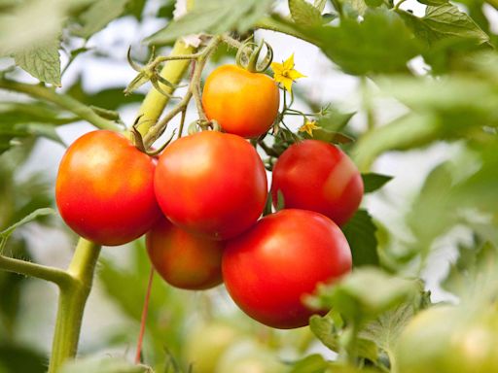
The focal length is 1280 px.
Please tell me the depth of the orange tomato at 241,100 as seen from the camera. approximately 27.5 inches
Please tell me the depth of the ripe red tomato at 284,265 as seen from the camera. approximately 26.9 inches
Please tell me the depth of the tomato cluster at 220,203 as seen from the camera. approximately 26.8 inches
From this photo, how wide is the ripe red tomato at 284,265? approximately 2.7 inches
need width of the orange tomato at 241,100 approximately 1.7 inches
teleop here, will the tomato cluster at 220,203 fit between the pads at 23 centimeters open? yes
